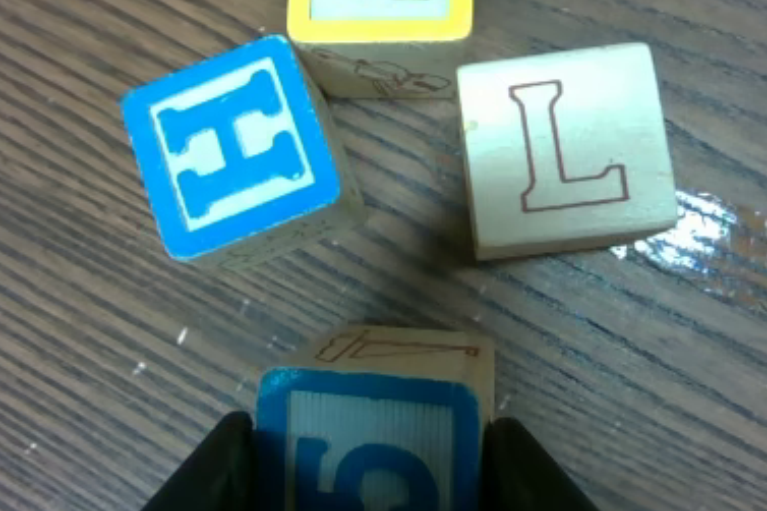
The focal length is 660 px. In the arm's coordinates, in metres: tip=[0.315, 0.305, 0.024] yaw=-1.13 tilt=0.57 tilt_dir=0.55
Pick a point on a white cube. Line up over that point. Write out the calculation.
White cube: pixel (562, 112)
Going straight down, the gripper lands at: (389, 451)
Error right in the picture ≈ 0.026 m
Error up in the picture ≈ 0.050 m
Picture right, in the arm's axes = (cos(yaw), sin(yaw)) = (cos(-1.13), sin(-1.13)) = (0.427, -0.904)
Picture up, in the arm's axes = (-sin(yaw), cos(yaw)) = (0.904, 0.427)
Move = error right * picture right + error up * picture up = 0.026 * (0.427, -0.904) + 0.050 * (0.904, 0.427) = (0.056, -0.002) m
Goal = tip + move = (0.315, 0.305) + (0.056, -0.002) = (0.371, 0.303) m
Length of the move = sqrt(0.056^2 + (-0.002)^2) = 0.056 m
Lined up before moving (within 0.02 m)? 0.056 >= 0.02, so no
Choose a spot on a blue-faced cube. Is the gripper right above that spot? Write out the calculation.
Blue-faced cube: pixel (377, 404)
Going straight down, the gripper lands at: (389, 451)
Error right in the picture ≈ 0.000 m
Error up in the picture ≈ 0.009 m
Picture right, in the arm's axes = (cos(yaw), sin(yaw)) = (cos(-1.13), sin(-1.13)) = (0.427, -0.904)
Picture up, in the arm's axes = (-sin(yaw), cos(yaw)) = (0.904, 0.427)
Move = error right * picture right + error up * picture up = 0.000 * (0.427, -0.904) + 0.009 * (0.904, 0.427) = (0.008, 0.004) m
Goal = tip + move = (0.315, 0.305) + (0.008, 0.004) = (0.323, 0.309) m
Length of the move = sqrt(0.008^2 + 0.004^2) = 0.009 m
Lined up (within 0.02 m)? 0.009 < 0.02, so yes
